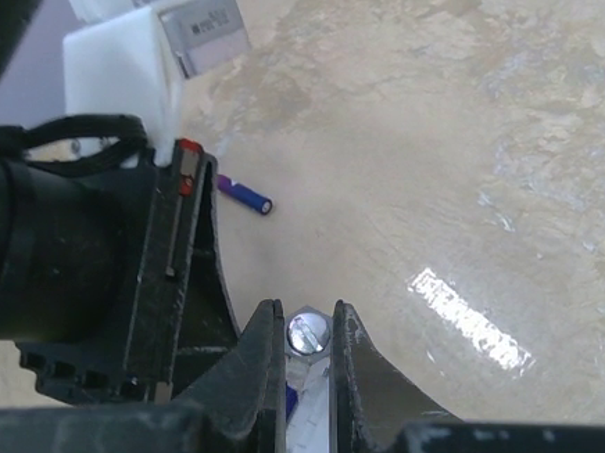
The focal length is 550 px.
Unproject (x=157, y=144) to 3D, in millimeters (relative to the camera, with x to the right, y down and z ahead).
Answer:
(-49, -27, 185)

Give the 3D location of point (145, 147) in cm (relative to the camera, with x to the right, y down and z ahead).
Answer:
(-5.3, -2.7, 18.7)

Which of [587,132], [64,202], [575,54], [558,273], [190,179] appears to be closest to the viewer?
[64,202]

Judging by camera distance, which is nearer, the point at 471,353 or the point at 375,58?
the point at 471,353

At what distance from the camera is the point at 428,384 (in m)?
0.244

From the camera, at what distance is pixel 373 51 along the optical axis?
1.122 feet

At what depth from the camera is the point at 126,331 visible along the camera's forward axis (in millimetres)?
172

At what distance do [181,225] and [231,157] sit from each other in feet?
0.538

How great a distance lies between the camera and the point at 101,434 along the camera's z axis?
0.109 ft

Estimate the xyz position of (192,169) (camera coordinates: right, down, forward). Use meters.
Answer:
(-0.038, -0.020, 0.192)

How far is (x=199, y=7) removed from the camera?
194 mm

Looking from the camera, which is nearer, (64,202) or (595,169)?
(64,202)

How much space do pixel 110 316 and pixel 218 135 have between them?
0.207 metres

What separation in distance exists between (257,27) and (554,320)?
11.14 inches

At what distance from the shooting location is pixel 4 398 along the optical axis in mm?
341

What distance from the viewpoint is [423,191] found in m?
0.287

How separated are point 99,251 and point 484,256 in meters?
0.174

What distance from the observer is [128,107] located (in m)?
0.190

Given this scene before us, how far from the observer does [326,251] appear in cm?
29.4

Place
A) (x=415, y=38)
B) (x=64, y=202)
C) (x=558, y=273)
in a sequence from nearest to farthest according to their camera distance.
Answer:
(x=64, y=202)
(x=558, y=273)
(x=415, y=38)

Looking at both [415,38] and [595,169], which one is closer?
[595,169]

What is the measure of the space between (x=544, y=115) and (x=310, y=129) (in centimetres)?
13.2

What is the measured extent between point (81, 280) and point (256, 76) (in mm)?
239
